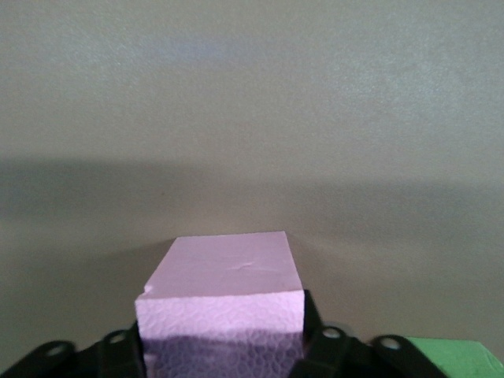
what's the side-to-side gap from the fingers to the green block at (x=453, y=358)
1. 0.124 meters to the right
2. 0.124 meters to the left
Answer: 1
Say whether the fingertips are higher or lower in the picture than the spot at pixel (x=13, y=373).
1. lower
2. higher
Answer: 2
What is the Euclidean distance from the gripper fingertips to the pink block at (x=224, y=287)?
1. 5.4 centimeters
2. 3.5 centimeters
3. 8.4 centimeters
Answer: 1
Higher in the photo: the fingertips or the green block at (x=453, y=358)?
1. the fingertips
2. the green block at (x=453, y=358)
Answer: 1
